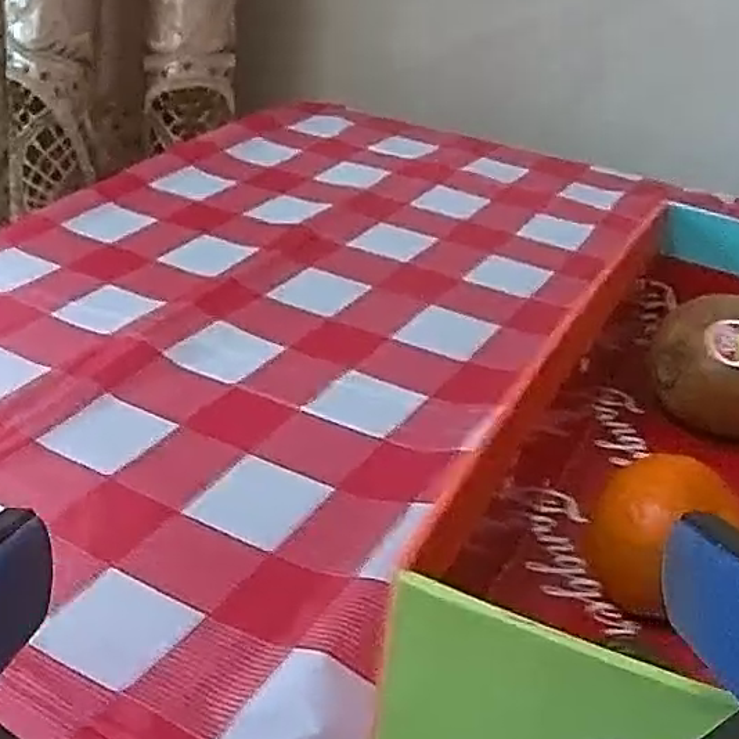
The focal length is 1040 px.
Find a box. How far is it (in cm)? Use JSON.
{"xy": [550, 700], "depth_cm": 17.5}
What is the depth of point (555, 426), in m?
0.33
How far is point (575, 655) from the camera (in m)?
0.17
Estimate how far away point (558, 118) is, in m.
0.65
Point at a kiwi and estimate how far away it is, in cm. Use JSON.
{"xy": [734, 364], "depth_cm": 31.6}
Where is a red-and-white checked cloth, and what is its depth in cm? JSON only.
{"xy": [234, 364], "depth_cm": 36.3}
